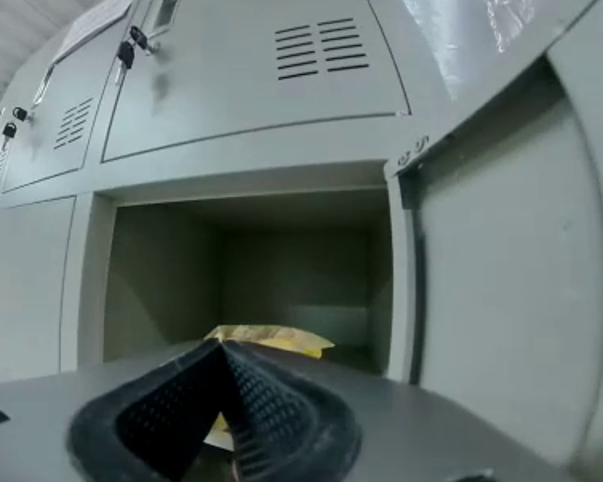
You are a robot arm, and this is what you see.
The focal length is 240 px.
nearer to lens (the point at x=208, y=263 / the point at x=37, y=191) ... The point at x=37, y=191
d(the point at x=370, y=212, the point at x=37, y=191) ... 45.7 centimetres
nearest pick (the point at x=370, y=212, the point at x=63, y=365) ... The point at x=63, y=365
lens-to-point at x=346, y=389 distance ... 6.7 centimetres
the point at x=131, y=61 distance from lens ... 15.2 centimetres
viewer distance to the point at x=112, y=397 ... 4.4 centimetres
